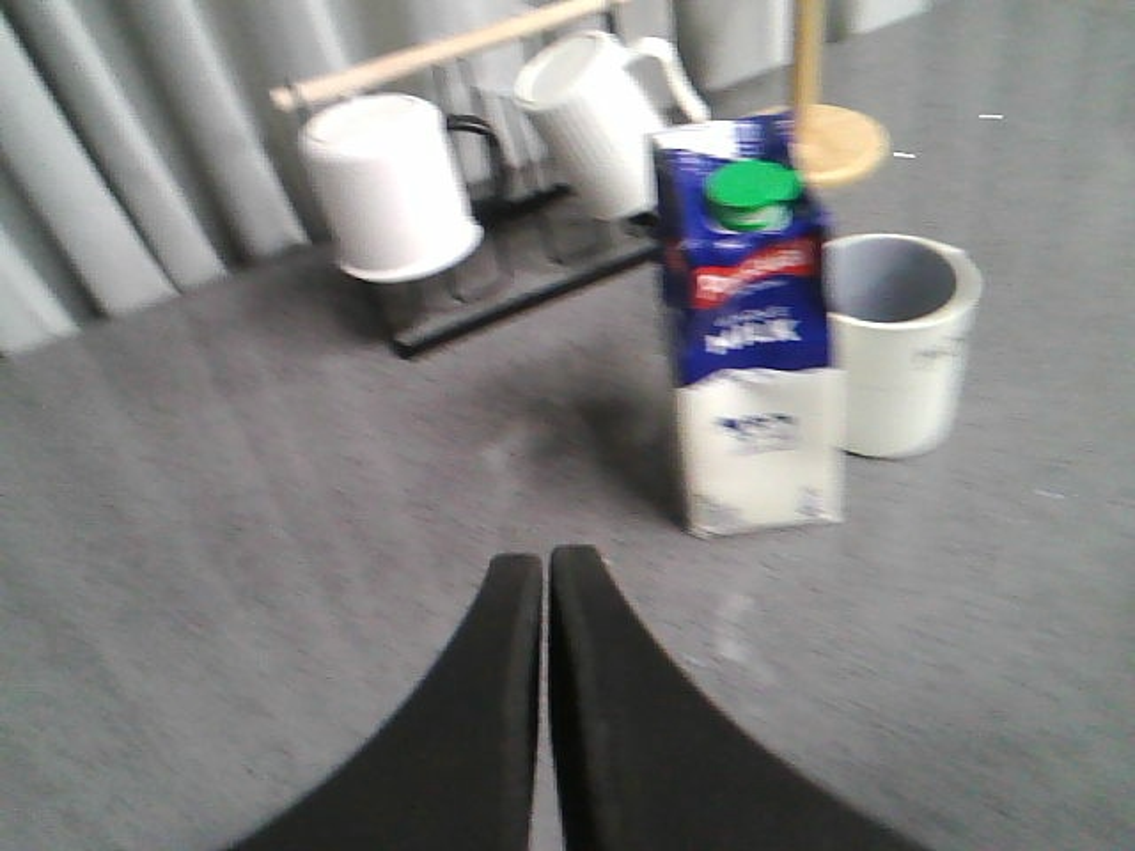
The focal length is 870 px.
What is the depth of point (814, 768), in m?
0.371
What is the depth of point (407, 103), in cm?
53.5
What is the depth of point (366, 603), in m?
0.465
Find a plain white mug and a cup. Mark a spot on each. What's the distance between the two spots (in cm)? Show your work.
Plain white mug: pixel (380, 160), depth ≈ 50.8 cm
Cup: pixel (905, 293), depth ≈ 49.1 cm
Difference in the image plane ≈ 30.9 cm
Depth difference = 50.8 - 49.1 = 1.7 cm
Straight-line distance = √(difference in the image plane² + depth difference²) = √(30.9² + 1.7²) = 30.9 cm
